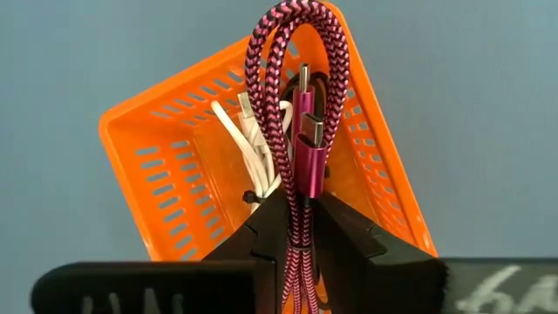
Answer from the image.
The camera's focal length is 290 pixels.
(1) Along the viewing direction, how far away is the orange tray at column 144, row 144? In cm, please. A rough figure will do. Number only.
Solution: 14
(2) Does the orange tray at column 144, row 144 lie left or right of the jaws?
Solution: left
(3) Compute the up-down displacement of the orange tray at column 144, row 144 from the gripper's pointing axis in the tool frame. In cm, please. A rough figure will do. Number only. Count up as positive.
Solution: 1
